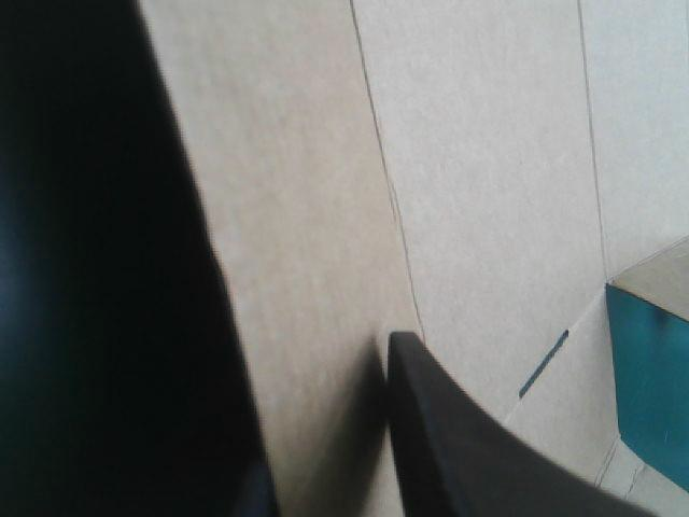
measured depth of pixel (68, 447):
9 centimetres
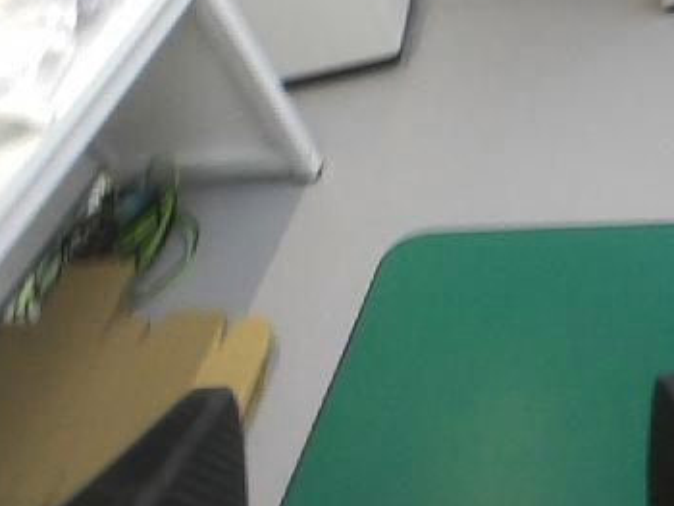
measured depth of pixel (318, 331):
138 centimetres
